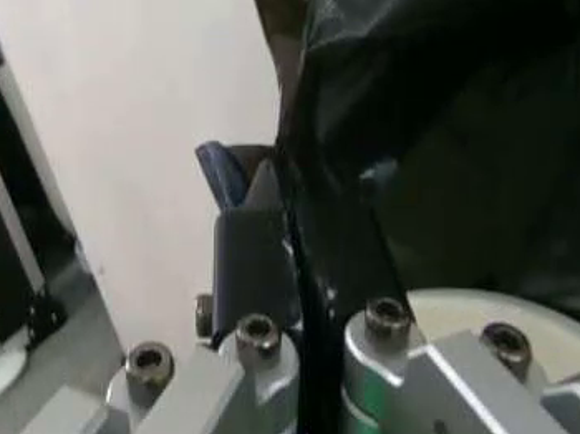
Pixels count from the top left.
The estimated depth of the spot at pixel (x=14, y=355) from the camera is 47 inches.
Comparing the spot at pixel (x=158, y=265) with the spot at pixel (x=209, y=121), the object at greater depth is the spot at pixel (x=158, y=265).
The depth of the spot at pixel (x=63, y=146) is 32 inches.
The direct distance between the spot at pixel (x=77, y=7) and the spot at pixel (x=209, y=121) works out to 9 inches.
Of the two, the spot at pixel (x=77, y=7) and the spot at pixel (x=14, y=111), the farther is the spot at pixel (x=14, y=111).
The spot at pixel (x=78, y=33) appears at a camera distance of 27 inches.
